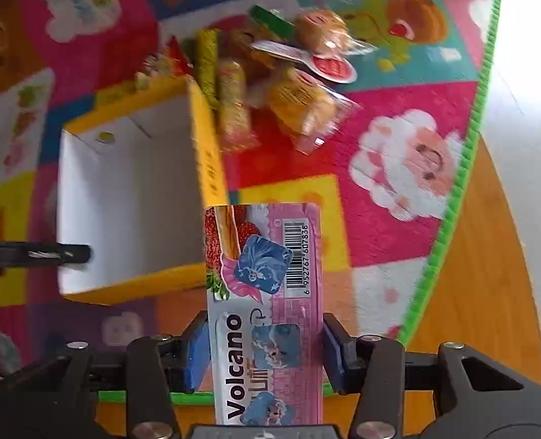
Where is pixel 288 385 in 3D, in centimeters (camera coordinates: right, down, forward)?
(0.6, 5.5, 11.8)

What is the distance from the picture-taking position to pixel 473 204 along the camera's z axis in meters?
0.347

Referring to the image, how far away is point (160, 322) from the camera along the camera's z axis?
37.2cm

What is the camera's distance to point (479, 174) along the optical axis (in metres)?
0.354

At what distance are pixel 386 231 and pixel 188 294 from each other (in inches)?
8.16

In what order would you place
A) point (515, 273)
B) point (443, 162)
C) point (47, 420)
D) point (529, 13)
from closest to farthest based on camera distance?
1. point (47, 420)
2. point (515, 273)
3. point (443, 162)
4. point (529, 13)

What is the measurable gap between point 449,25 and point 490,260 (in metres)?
0.300

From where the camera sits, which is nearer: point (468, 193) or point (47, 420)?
point (47, 420)

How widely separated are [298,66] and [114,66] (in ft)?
0.925

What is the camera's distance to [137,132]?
40.0 cm

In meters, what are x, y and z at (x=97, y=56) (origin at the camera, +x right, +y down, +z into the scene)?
(-0.263, -0.253, 0.502)

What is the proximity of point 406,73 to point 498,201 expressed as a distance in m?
0.178

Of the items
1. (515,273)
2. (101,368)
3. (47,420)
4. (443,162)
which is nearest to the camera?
(47,420)

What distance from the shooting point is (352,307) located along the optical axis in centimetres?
34.3

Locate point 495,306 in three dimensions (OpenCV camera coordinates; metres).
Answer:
(0.220, 0.082, 0.316)

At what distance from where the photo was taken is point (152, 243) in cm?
38.3

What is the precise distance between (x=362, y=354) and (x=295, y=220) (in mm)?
49

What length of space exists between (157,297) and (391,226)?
24.9 centimetres

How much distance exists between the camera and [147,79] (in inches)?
17.30

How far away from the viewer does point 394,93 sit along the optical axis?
0.393 m

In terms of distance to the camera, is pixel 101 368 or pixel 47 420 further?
pixel 101 368

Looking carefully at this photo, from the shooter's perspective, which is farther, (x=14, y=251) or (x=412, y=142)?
(x=412, y=142)

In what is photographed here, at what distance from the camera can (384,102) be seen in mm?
392
